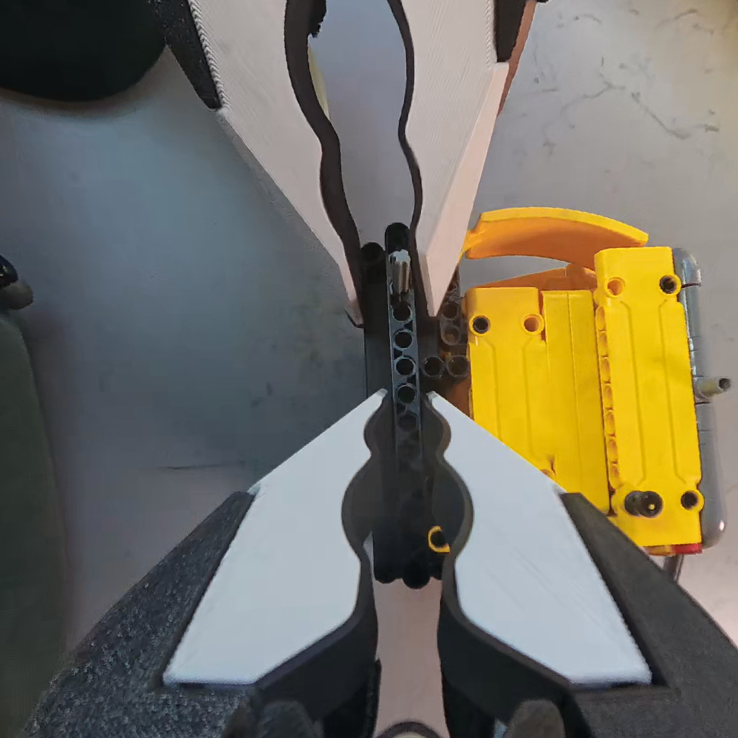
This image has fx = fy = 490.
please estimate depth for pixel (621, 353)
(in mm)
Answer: 140 mm or so.
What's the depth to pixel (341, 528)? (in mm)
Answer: Somewhere near 84 mm.
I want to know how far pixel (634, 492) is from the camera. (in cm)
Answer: I'd estimate 12.8 cm.
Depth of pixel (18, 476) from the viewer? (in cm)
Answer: Roughly 19.5 cm.
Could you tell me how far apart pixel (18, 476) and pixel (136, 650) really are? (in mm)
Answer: roughly 165 mm
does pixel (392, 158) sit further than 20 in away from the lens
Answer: No
